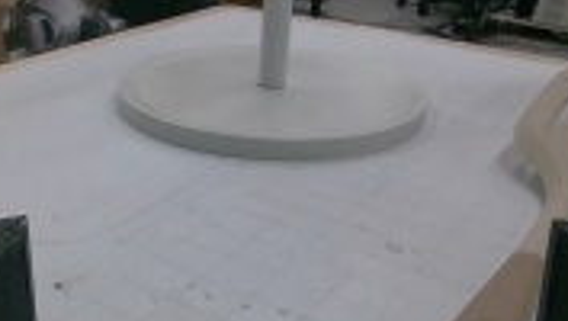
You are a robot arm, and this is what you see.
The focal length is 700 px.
Of pixel x=68, y=4 and pixel x=367, y=4, which has the smaller depth?
Pixel x=68, y=4
How far back from pixel x=97, y=181 is pixel x=81, y=30 along the optical axis? Use cm.
Roughly 212.8 centimeters
50 centimeters — is pixel x=168, y=187 closer than that to the camera?
Yes
I need the actual distance from pixel x=97, y=181 to pixel x=335, y=120, not the on-screen one. Use cm.
Roughly 15.0 centimeters
dist pixel x=68, y=4 to pixel x=81, y=30? Use cm.
Roughly 9.9 centimeters
